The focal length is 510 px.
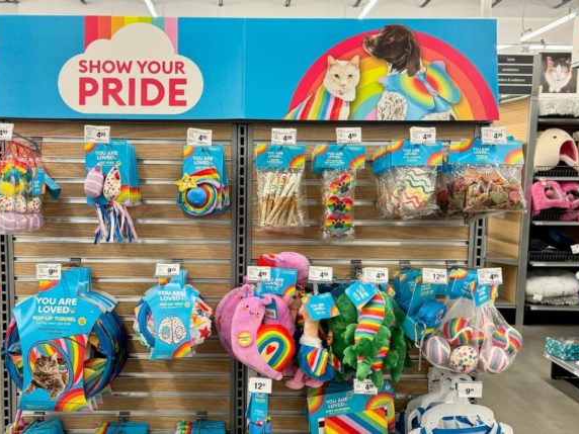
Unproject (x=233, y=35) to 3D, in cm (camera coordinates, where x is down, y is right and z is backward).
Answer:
(-83, -26, -232)

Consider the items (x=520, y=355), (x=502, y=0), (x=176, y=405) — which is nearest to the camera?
(x=176, y=405)

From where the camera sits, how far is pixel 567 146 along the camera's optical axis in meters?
5.74

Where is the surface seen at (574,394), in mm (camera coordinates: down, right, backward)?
(1372, 2192, -4182)

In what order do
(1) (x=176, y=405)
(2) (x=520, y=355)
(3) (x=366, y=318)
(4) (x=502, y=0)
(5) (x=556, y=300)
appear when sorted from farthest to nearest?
(4) (x=502, y=0) > (5) (x=556, y=300) > (2) (x=520, y=355) > (1) (x=176, y=405) > (3) (x=366, y=318)

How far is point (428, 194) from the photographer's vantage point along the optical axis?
2.28 meters

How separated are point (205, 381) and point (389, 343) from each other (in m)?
0.95

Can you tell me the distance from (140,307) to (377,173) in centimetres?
123

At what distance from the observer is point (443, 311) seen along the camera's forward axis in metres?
2.22

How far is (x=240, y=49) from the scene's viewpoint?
2.32 meters

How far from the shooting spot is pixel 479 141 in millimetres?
2297

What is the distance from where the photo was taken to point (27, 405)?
205cm

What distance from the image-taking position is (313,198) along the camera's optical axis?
246cm

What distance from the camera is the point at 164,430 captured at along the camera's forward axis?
2505mm

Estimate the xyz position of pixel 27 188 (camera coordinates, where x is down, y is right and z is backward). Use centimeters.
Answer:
(-13, -115, -215)

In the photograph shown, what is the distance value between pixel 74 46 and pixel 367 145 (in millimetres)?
1445

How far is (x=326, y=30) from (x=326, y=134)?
0.47 meters

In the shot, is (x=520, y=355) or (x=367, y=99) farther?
(x=520, y=355)

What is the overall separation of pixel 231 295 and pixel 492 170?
4.15 ft

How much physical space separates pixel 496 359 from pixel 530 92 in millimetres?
4519

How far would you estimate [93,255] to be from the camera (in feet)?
7.90

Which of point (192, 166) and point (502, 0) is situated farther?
point (502, 0)

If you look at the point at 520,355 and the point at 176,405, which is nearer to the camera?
the point at 176,405
